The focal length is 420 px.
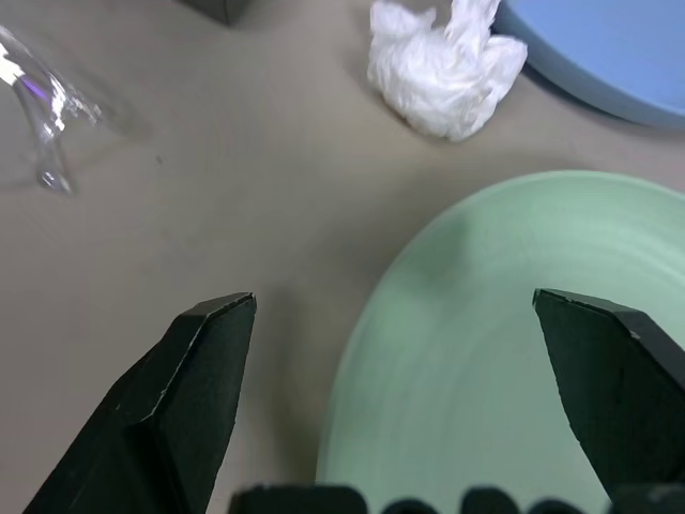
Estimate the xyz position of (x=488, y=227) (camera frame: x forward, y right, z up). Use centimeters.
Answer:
(14.2, 5.1, 1.0)

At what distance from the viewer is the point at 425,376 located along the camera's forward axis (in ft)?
0.407

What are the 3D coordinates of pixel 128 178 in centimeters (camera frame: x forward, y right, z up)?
(12.8, -6.4, 2.4)

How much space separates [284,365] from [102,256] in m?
0.061

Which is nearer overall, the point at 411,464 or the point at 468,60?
the point at 411,464

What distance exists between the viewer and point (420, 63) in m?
0.140

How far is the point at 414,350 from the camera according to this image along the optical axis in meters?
0.126

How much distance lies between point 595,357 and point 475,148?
0.099 m

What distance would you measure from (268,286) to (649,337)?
9.2 cm

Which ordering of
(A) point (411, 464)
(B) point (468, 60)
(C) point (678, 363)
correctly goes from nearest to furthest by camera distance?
(C) point (678, 363) < (A) point (411, 464) < (B) point (468, 60)

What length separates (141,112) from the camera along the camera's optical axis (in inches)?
5.31

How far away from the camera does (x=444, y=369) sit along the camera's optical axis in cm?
12.7

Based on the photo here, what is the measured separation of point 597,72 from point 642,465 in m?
0.146

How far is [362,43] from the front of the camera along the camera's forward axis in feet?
0.531

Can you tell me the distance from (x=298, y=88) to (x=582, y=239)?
0.117 meters

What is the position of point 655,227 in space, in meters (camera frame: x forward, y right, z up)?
(0.154, 0.118, 0.011)

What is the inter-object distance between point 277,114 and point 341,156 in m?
0.027

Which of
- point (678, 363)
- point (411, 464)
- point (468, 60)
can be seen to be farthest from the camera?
point (468, 60)

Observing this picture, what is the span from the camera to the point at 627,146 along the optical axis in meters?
0.180

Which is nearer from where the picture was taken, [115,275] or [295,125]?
[115,275]

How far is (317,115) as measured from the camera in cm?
14.9

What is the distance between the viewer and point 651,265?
155 millimetres

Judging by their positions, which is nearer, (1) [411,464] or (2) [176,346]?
(2) [176,346]
